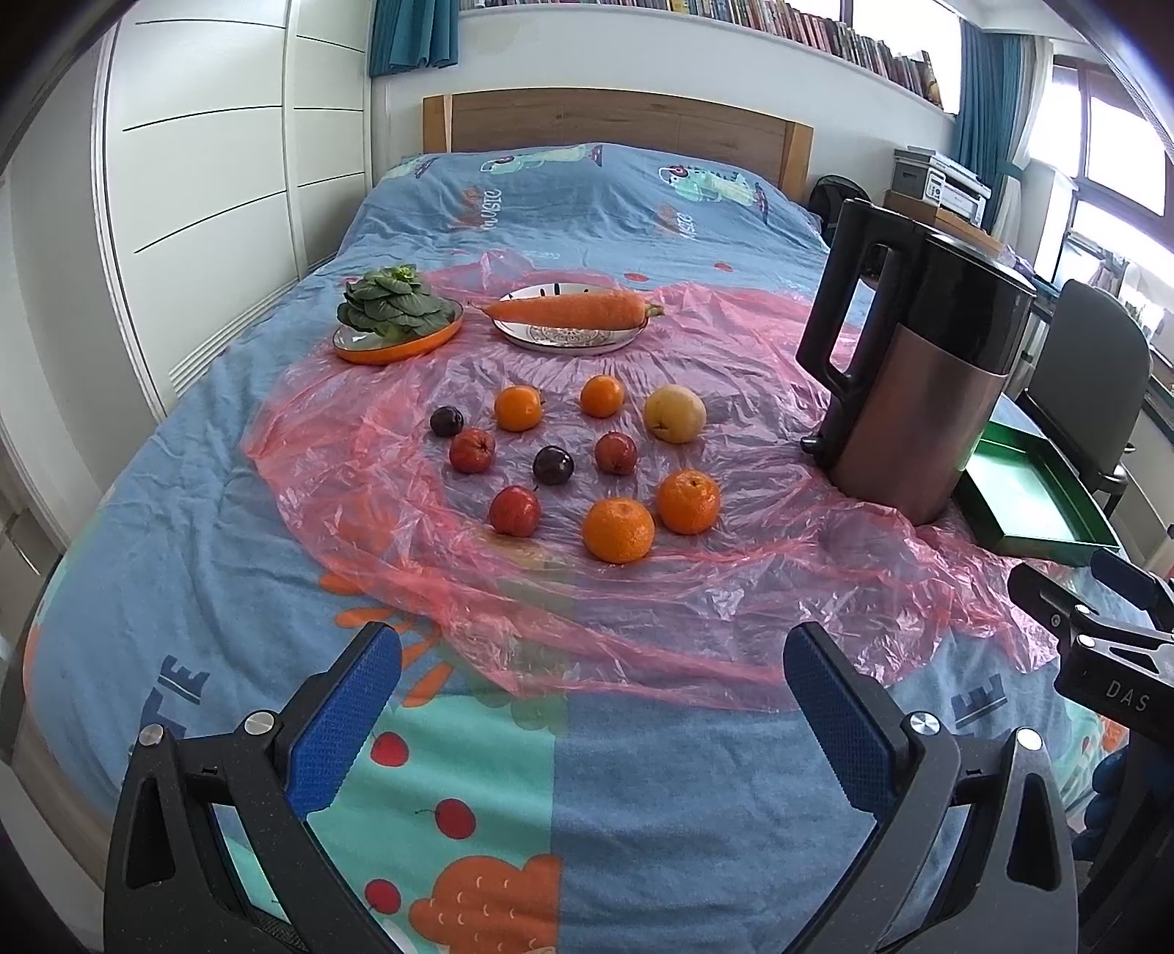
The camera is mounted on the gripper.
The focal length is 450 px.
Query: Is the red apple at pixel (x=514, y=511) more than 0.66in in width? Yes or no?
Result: Yes
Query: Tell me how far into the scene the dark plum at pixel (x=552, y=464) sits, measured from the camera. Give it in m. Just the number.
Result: 0.33
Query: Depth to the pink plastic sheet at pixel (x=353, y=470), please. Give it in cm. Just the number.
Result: 31
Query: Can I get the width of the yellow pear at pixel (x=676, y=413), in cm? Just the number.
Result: 5
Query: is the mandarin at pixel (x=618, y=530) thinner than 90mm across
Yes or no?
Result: Yes
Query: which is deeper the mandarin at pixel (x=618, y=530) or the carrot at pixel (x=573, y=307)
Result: carrot
